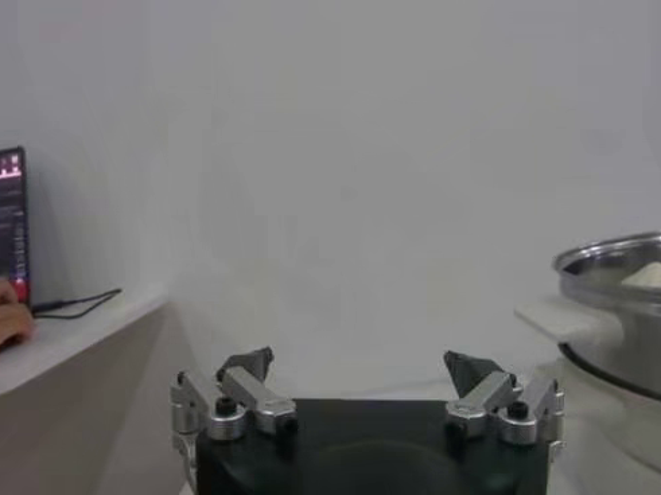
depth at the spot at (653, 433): 0.293 metres.
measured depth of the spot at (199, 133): 0.670 metres.
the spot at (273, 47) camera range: 0.652 metres.
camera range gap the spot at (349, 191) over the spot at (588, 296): 0.339 metres.
